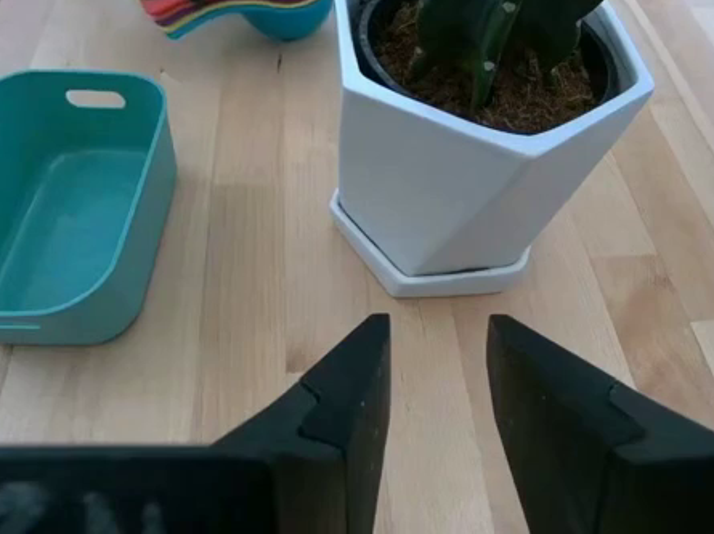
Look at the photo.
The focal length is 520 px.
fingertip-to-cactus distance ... 12.4 centimetres
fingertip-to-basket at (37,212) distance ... 30.9 centimetres
